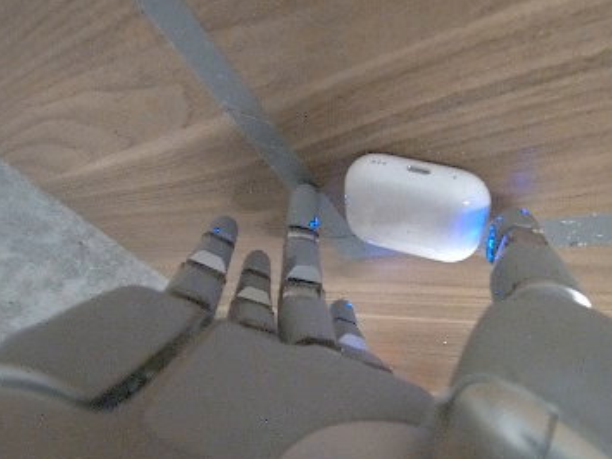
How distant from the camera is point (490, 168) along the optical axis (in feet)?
0.37

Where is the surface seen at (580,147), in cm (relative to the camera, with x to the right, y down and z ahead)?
(7.6, -2.1, 9.8)

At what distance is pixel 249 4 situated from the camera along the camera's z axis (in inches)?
4.24

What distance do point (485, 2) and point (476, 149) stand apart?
1.48 inches

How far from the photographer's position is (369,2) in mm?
94

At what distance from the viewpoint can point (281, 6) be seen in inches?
4.10

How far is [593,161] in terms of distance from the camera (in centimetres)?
9.9

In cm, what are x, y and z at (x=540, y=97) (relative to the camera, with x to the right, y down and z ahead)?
(6.0, -3.1, 9.3)

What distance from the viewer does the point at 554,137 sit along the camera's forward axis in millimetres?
99

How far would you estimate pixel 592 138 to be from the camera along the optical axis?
9.5 centimetres

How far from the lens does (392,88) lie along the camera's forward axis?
0.352 feet

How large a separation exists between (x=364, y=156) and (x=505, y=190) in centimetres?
4.7

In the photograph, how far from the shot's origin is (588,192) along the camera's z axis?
0.11 m

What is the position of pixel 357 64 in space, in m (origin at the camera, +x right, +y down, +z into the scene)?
(0.015, -0.041, 0.107)
